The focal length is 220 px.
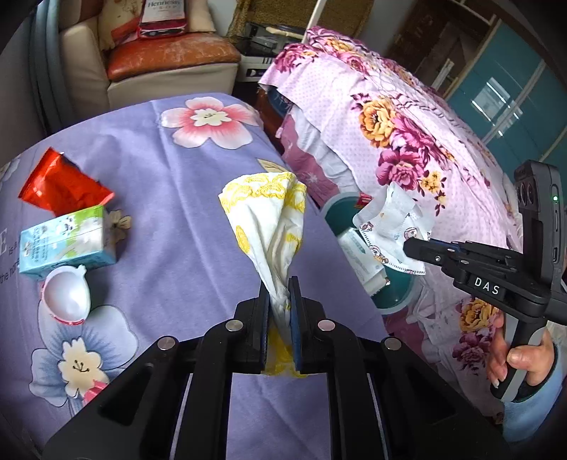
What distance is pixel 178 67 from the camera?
2.210 ft

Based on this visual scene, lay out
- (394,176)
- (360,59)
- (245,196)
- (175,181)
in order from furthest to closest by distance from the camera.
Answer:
(360,59) > (394,176) > (175,181) > (245,196)

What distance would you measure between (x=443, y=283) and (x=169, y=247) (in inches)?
21.54

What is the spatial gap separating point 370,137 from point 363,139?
2.2 centimetres

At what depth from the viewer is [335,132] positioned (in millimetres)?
508

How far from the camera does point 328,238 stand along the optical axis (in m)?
0.257

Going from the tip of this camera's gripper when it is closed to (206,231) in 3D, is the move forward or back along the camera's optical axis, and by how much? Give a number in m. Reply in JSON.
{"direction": "forward", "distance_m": 0.086}

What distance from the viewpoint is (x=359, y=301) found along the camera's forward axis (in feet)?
0.749

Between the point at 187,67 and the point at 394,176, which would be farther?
the point at 187,67

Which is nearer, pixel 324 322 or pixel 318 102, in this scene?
pixel 324 322

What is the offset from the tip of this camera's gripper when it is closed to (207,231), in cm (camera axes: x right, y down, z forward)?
(-7.2, -3.3, 8.6)

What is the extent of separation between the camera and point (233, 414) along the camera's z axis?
137mm

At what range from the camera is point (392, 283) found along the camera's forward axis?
1.320ft

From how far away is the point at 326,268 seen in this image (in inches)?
9.32

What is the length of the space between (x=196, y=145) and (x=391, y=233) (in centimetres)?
25.5

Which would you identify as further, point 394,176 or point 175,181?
point 394,176

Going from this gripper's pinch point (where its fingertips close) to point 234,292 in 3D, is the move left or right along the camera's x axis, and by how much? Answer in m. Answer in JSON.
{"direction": "left", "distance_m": 0.040}

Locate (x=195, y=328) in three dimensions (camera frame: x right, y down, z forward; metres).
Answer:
(-0.073, 0.088, 0.169)

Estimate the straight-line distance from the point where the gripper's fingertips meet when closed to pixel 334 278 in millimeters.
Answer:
123

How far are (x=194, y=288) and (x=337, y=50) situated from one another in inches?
31.63

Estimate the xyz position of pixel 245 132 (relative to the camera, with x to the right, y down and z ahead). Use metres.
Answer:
(-0.047, -0.146, 0.299)

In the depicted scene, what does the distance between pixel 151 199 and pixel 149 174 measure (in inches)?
1.52

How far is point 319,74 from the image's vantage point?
1.594ft

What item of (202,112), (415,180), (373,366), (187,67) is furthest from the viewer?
(187,67)

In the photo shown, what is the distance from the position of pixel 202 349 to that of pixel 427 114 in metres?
0.713

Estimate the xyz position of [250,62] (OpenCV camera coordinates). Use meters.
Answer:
(-0.165, -1.054, 1.055)

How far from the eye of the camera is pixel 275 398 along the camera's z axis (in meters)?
0.155
